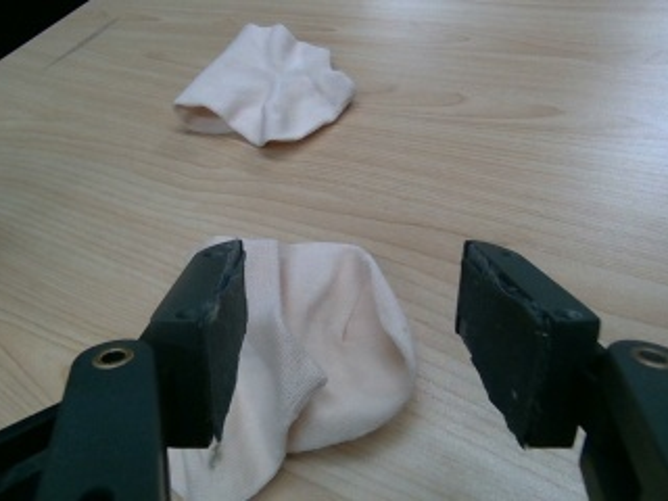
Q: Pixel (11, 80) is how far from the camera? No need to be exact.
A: 38 cm
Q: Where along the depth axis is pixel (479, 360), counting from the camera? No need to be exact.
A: 9 cm
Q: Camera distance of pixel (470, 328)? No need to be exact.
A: 10 cm
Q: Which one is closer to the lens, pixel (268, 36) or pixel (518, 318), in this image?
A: Pixel (518, 318)
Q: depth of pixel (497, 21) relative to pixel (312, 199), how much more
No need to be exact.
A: 7 cm
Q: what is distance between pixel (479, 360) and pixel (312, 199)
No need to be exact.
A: 15 cm
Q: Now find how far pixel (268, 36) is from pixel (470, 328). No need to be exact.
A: 25 cm
